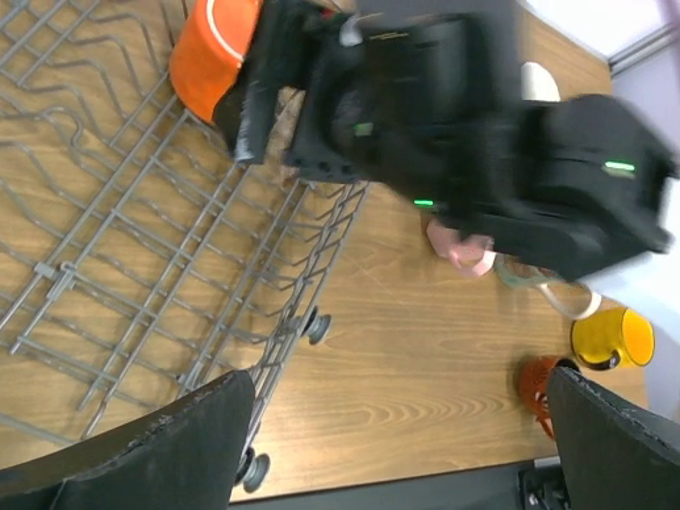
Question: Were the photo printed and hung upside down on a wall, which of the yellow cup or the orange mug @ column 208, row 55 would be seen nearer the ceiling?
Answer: the yellow cup

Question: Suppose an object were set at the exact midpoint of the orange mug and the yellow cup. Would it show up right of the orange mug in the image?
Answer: yes

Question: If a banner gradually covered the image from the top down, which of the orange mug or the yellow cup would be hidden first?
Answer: the orange mug

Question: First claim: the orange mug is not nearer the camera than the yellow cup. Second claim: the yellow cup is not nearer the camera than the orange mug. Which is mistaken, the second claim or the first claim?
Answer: the first claim

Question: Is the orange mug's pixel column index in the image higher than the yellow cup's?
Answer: no

